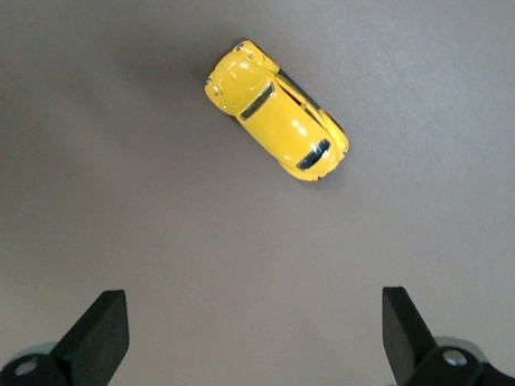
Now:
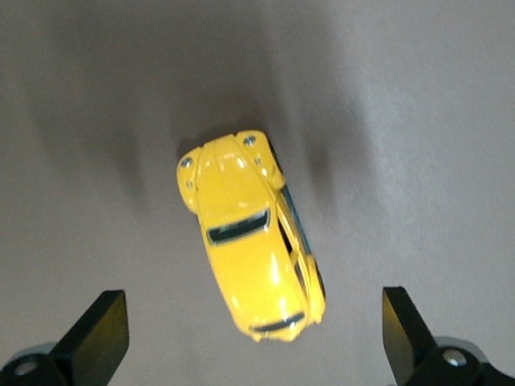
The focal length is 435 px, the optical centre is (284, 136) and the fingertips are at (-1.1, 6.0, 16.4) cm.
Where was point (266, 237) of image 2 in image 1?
[276, 99]
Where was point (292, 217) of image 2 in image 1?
[294, 87]
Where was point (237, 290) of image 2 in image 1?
[276, 143]
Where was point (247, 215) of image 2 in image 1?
[259, 93]
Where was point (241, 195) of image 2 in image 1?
[250, 83]
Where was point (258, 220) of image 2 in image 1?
[266, 91]
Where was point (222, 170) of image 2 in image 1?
[234, 76]
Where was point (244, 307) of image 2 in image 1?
[286, 152]
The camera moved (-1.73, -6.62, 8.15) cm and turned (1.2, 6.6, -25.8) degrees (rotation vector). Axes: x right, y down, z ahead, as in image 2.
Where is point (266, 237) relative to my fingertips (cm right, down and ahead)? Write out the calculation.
Match in image 1: (276, 99)
Lens distortion: small
Corrected for the turn = (276, 99) rotated by (-1.2, -6.6, 25.8) degrees = (242, 97)
Shift in y = 97 - 237 = -140 px
Pixels from centre = 97 - 136 = -39 px
Depth = (focal length × move down - pixels from centre × move ahead) / shift = (435 × (-6.62) - (-39) × 8.15) / (-140) = (-2879.7 - (-317.85)) / (-140) = -2561.85 / (-140) = 18.3 cm
Right of the camera = (x - centre x) × depth / focal length = (266 - 284) × 18.3 / 435 = -0.8 cm
Down from the camera = (y - centre y) × depth / focal length = (237 - 136) × 18.3 / 435 = 4.2 cm
Offset = (right, down, depth) - fingertips = (-0.8, 4.2, 18.3) - (-1.1, 6.0, 16.4) = (0.3, -1.8, 1.9) cm
Between the fingers? no
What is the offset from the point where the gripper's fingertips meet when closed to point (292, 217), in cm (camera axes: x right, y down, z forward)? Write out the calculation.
Match in image 1: (294, 87)
Lens distortion: small
Corrected for the turn = (294, 87) rotated by (-1.2, -6.6, 25.8) degrees = (264, 94)
Shift in y = 94 - 217 = -123 px
Pixels from centre = 94 - 136 = -42 px
Depth = (focal length × move down - pixels from centre × move ahead) / shift = (435 × (-6.62) - (-42) × 8.15) / (-123) = (-2879.7 - (-342.3)) / (-123) = -2537.4 / (-123) = 20.6 cm
Right of the camera = (x - centre x) × depth / focal length = (292 - 284) × 20.6 / 435 = 0.4 cm
Down from the camera = (y - centre y) × depth / focal length = (217 - 136) × 20.6 / 435 = 3.8 cm
Offset = (right, down, depth) - fingertips = (0.4, 3.8, 20.6) - (-1.1, 6.0, 16.4) = (1.5, -2.2, 4.2) cm
Between the fingers? no
